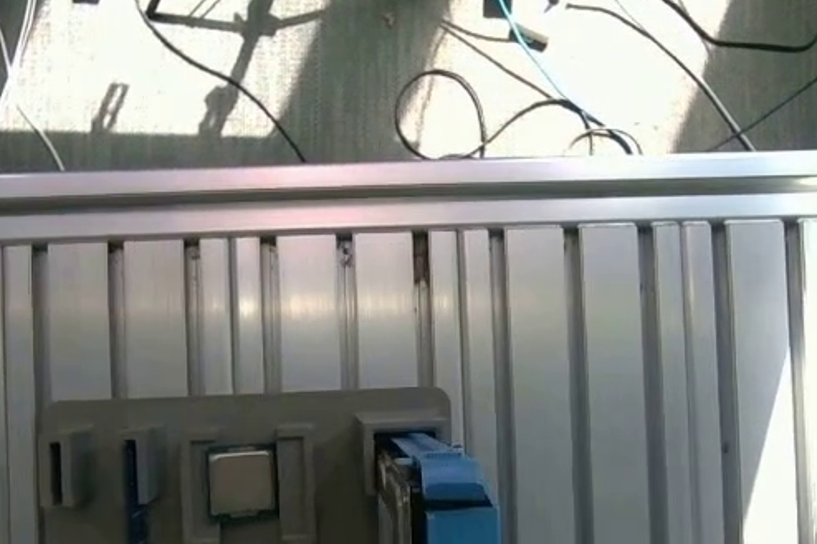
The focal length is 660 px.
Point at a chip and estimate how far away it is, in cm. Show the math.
Location: (242, 481)
Edges: (242, 448), (242, 516)
Size in the image = 516 - 448 = 68 px
Physical size ≈ 3.3 cm
Distance from the camera = focal length × physical size / size in the image = 660 × 3.3 / 68 = 32.0 cm
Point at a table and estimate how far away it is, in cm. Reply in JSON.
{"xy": [611, 462], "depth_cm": 34.6}
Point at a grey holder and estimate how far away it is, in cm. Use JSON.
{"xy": [315, 419], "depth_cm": 33.3}
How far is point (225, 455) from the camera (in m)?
0.32
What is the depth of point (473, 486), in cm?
18.3
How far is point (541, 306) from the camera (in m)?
0.35
